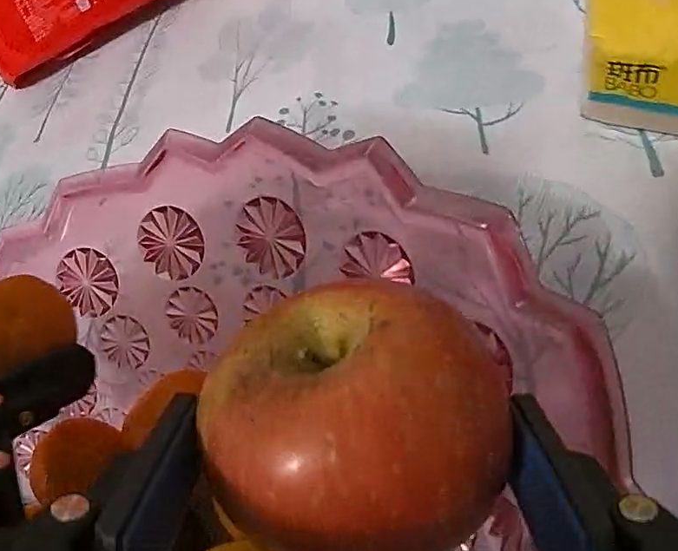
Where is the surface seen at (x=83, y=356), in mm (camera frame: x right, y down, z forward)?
(-83, 27, 157)

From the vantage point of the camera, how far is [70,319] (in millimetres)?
165

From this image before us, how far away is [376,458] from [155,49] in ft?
1.183

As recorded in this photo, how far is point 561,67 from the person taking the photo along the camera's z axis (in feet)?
0.780

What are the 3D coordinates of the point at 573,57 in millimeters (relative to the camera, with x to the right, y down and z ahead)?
(121, -112, 239)

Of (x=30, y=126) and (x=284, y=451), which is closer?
(x=284, y=451)

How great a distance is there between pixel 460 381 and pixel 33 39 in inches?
16.84

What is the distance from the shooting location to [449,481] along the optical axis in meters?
0.085

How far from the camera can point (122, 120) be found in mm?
320

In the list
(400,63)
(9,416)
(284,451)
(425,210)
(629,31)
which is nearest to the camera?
(284,451)

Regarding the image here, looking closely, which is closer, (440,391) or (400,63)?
(440,391)

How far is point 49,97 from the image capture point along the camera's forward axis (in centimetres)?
37.2

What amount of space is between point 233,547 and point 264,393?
6.2 centimetres

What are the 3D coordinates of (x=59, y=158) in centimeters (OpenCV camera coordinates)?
(-19.3, -7.9, 32.4)

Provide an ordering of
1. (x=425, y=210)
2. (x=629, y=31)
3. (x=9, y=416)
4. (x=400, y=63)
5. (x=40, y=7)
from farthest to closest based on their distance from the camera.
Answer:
(x=40, y=7) > (x=400, y=63) > (x=629, y=31) > (x=425, y=210) > (x=9, y=416)

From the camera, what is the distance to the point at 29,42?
35.0 centimetres

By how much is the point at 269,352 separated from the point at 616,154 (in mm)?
186

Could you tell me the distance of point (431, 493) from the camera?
84mm

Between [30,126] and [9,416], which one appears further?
[30,126]

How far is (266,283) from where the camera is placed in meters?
0.192

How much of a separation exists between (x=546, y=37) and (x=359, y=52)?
10.5cm

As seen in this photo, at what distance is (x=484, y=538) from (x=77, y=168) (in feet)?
1.021

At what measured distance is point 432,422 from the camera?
3.42 inches
